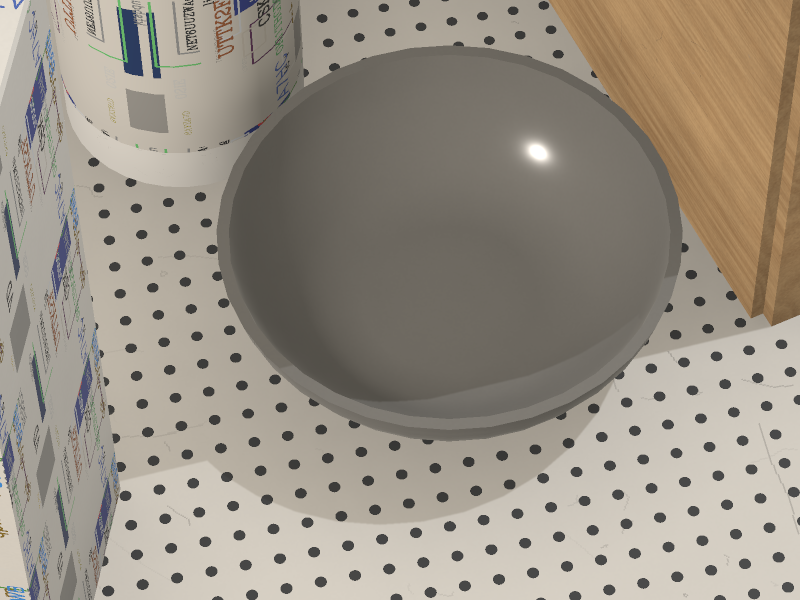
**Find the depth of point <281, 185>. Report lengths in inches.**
Around 34.7 inches

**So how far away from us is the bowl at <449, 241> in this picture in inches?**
Around 35.0 inches

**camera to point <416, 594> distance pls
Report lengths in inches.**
Around 33.0 inches

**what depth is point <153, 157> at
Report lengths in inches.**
Around 35.3 inches

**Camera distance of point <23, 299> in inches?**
Around 28.0 inches

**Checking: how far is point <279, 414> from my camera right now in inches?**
Around 34.1 inches

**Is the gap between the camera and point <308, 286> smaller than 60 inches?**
Yep

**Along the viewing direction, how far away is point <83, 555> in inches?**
Around 32.2 inches

